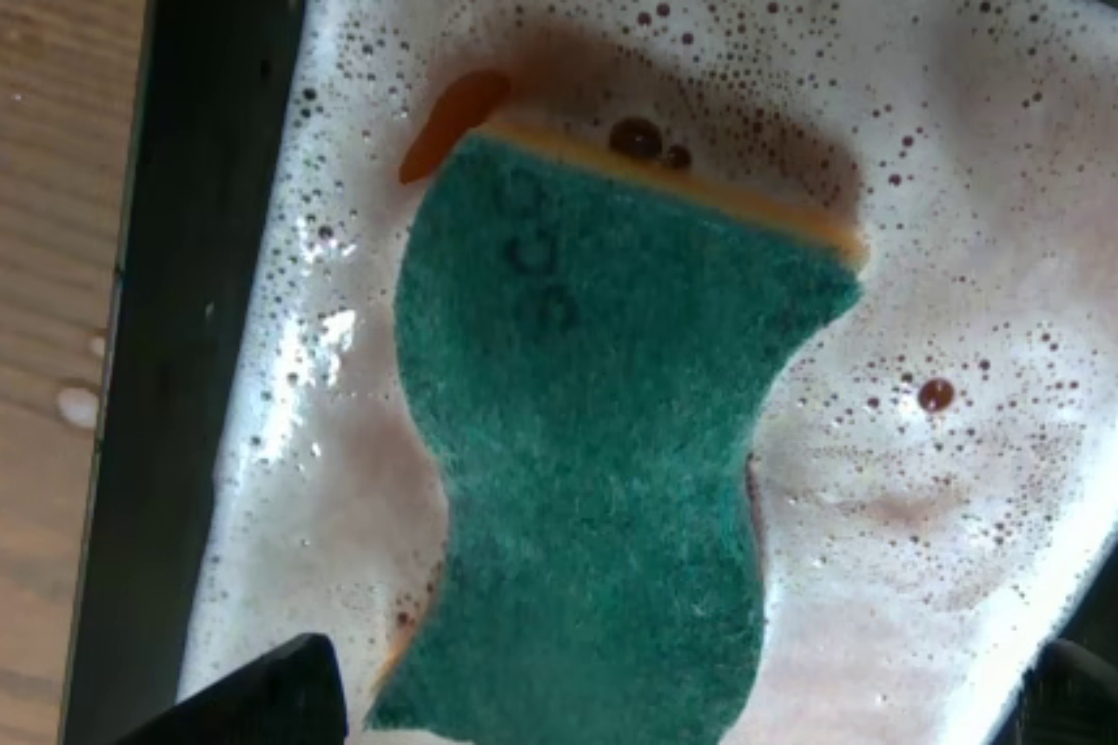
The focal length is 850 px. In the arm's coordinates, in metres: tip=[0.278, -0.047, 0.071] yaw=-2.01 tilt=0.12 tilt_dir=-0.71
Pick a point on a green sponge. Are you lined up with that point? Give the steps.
Green sponge: pixel (605, 306)
Spot straight below the gripper: (666, 474)
Offset right in the picture ≈ -0.010 m
Offset up in the picture ≈ 0.031 m
Picture right, in the arm's axes = (cos(yaw), sin(yaw)) = (cos(-2.01), sin(-2.01)) = (-0.425, -0.905)
Picture up, in the arm's axes = (-sin(yaw), cos(yaw)) = (0.905, -0.425)
Move = offset right · picture right + offset up · picture up = -0.010 · (-0.425, -0.905) + 0.031 · (0.905, -0.425) = (0.032, -0.004) m
Goal = tip + move = (0.278, -0.047) + (0.032, -0.004) = (0.310, -0.051) m
Distance to move = √(0.032² + (-0.004)²) = 0.032 m
Lined up (within 0.02 m)? 0.032 ≥ 0.02, so no
